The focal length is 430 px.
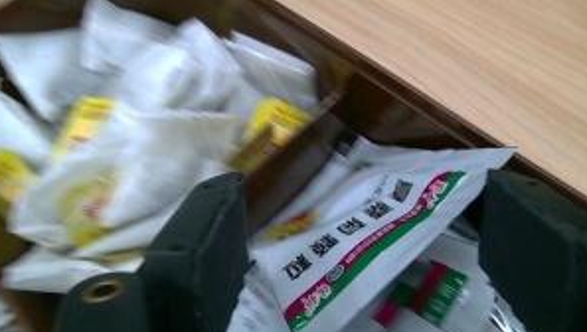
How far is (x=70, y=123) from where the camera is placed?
0.562 ft

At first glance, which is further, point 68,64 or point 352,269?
point 68,64

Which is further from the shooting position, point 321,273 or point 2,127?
point 2,127

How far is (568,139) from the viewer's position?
18.5 cm

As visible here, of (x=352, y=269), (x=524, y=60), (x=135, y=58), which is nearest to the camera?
(x=352, y=269)

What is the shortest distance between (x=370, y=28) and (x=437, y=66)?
44 mm

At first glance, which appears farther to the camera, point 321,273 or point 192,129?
point 192,129

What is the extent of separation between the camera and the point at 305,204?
162mm

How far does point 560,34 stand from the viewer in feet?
0.706

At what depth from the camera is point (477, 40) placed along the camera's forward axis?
22.0cm

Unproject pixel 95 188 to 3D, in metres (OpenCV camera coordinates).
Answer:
(-0.065, 0.008, 0.147)

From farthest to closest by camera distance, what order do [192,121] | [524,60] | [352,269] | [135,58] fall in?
[524,60] > [135,58] > [192,121] > [352,269]

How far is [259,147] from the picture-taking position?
166 mm

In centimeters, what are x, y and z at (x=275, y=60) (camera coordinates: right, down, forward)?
(-0.6, -4.1, 16.7)

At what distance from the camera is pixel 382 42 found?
228 mm

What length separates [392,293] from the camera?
125mm

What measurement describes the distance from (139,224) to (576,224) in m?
0.121

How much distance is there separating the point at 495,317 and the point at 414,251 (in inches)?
1.10

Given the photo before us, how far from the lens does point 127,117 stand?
15.0 centimetres

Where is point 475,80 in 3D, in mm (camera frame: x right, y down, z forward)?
(91, -43, 208)

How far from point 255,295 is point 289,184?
0.136 feet

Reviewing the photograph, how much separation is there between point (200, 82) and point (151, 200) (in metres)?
0.047

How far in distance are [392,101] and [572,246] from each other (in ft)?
0.271
